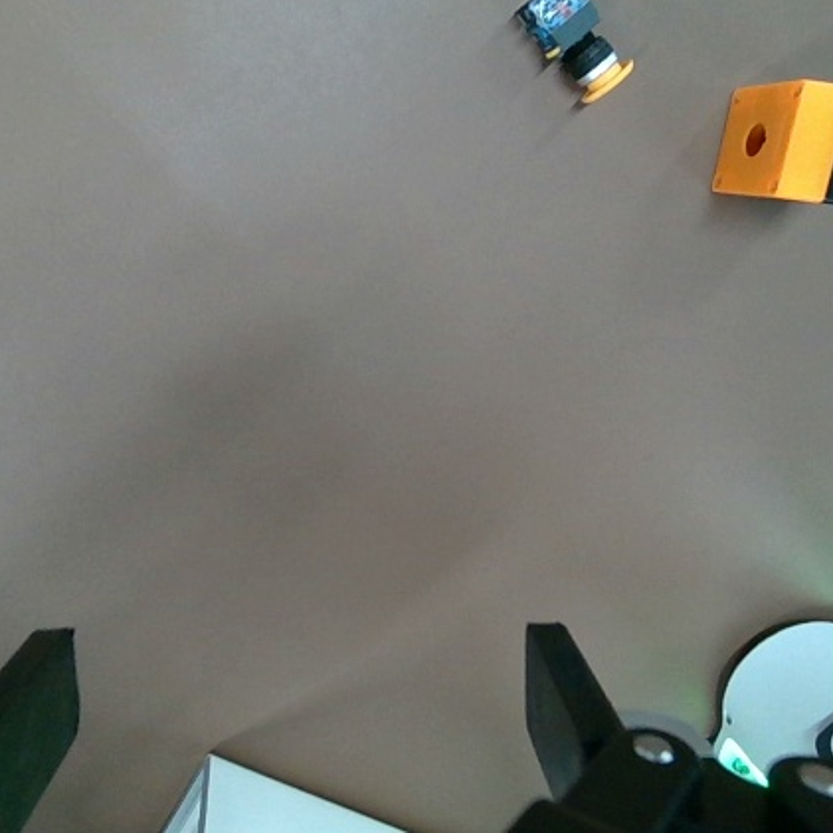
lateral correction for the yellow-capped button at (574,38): Right
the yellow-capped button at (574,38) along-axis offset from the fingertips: 34.8 centimetres
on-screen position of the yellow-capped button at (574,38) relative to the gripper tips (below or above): Above
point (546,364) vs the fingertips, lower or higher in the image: Higher
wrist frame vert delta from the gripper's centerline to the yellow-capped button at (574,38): Up: 22.6 centimetres
